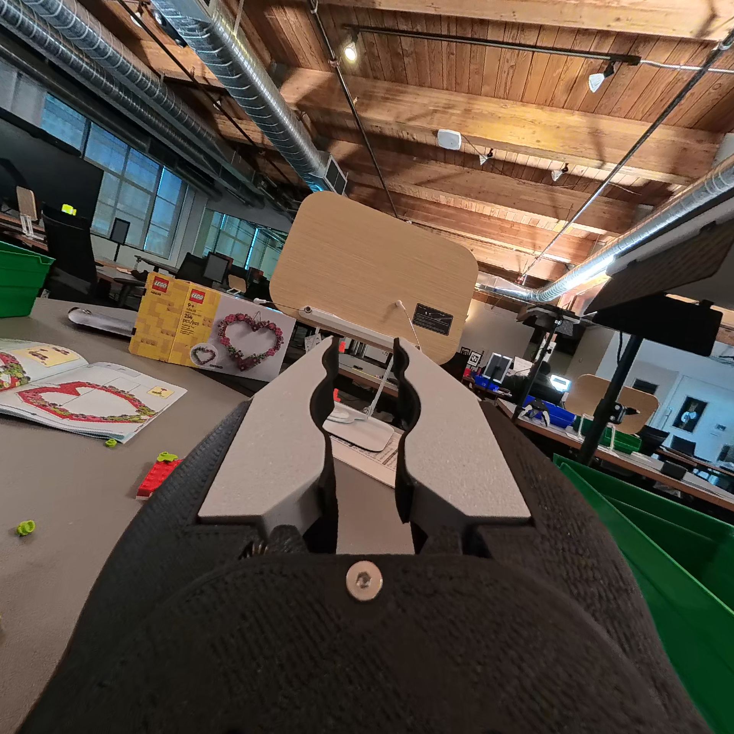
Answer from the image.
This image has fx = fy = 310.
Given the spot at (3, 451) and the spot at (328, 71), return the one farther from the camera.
the spot at (328, 71)
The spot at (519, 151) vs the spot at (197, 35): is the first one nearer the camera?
no
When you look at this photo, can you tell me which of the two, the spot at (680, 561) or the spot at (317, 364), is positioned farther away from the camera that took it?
the spot at (680, 561)
